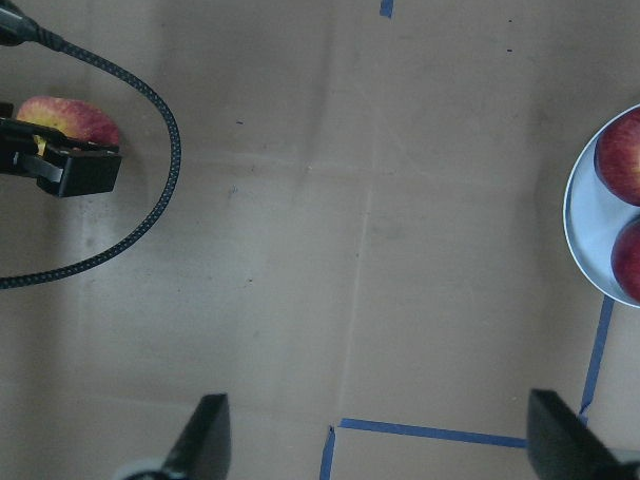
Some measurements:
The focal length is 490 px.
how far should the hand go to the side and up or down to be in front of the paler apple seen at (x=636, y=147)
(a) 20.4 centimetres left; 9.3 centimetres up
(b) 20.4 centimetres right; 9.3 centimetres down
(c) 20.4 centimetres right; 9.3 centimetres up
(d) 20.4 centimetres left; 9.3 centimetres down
c
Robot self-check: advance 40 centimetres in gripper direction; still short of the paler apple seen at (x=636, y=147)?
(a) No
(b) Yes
a
